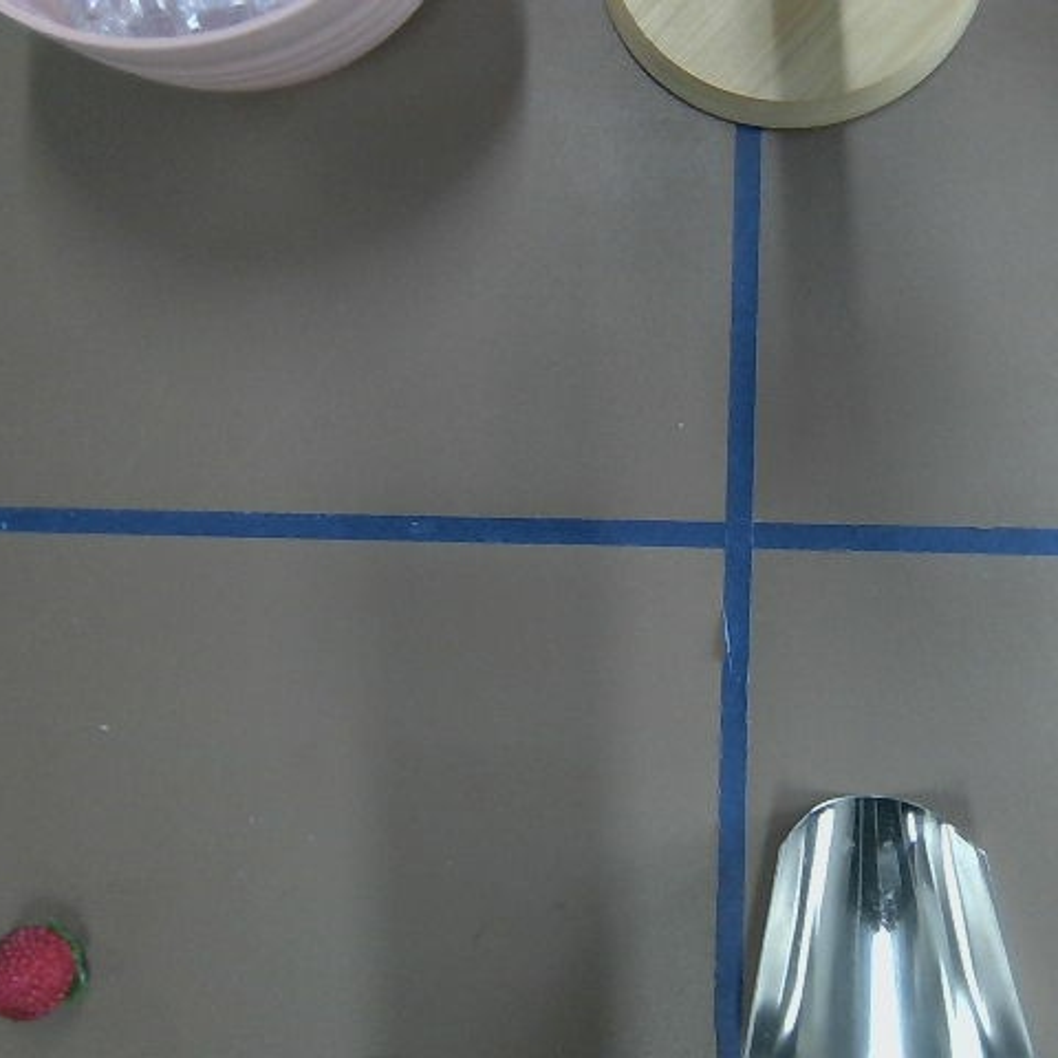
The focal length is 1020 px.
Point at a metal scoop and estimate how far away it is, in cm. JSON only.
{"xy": [882, 942], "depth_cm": 34.6}
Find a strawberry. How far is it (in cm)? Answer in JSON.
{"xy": [34, 968], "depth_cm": 36.2}
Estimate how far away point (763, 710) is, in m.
0.373
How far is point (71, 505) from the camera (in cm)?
39.7
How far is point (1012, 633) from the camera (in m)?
0.369
